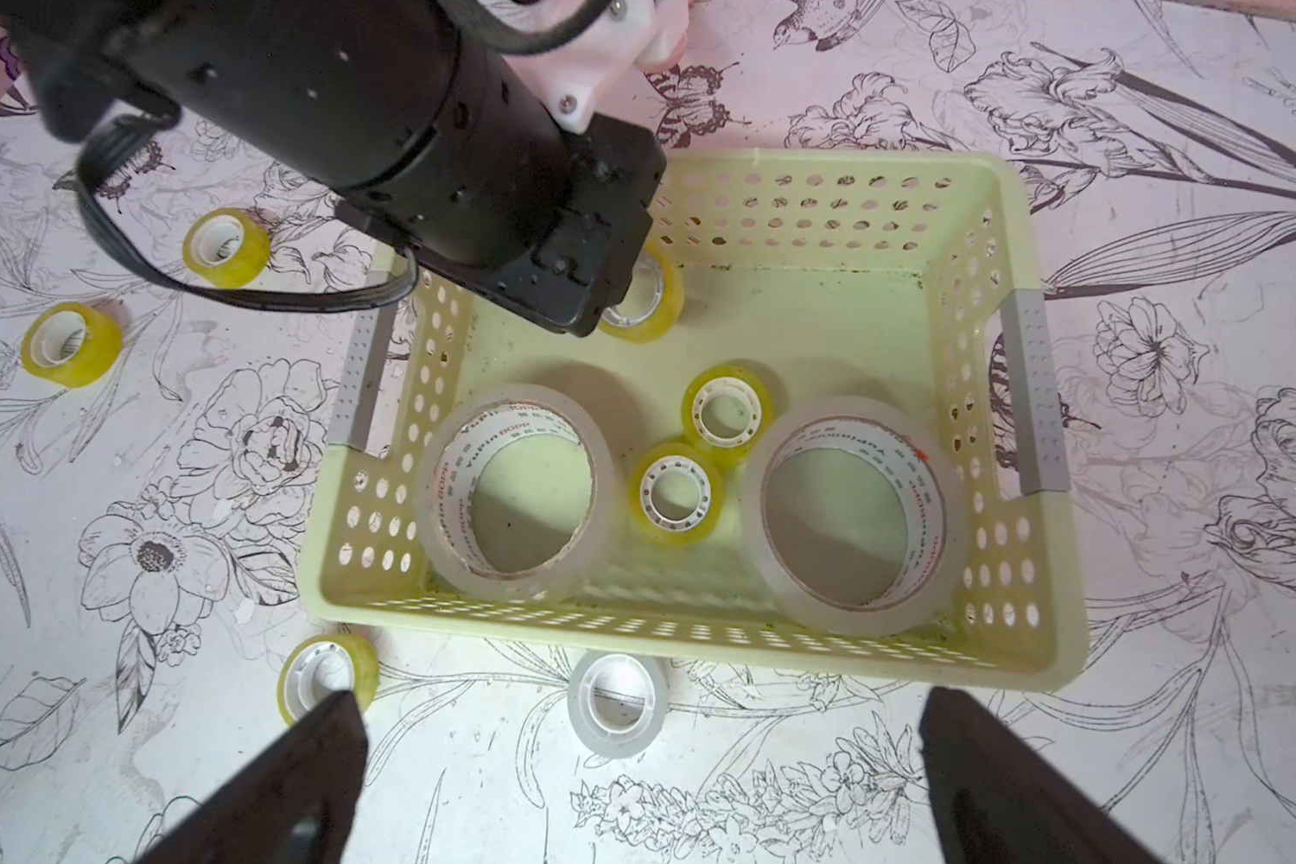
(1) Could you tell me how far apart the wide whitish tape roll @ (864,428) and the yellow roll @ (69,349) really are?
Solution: I get 0.492 m.
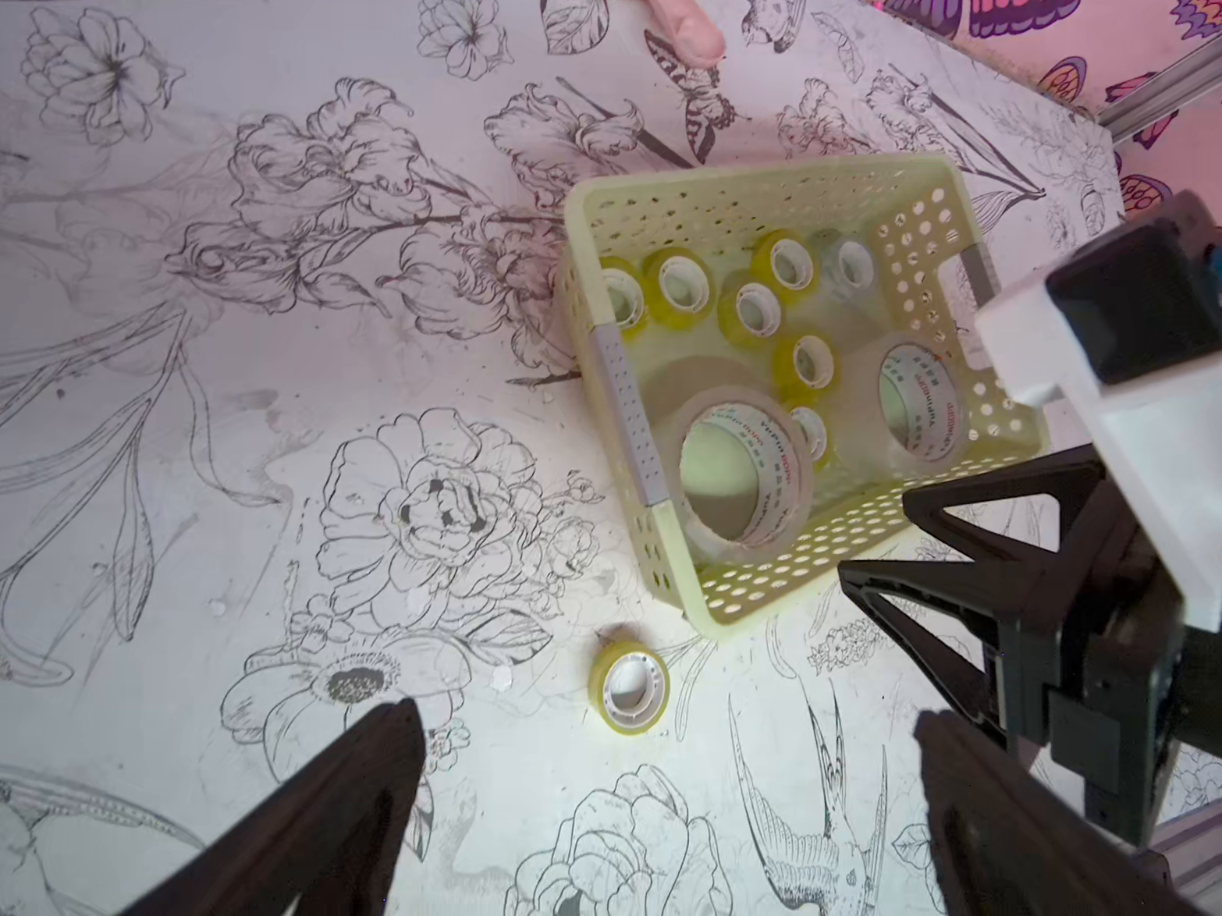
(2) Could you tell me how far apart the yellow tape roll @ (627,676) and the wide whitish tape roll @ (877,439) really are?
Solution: I get 0.207 m.
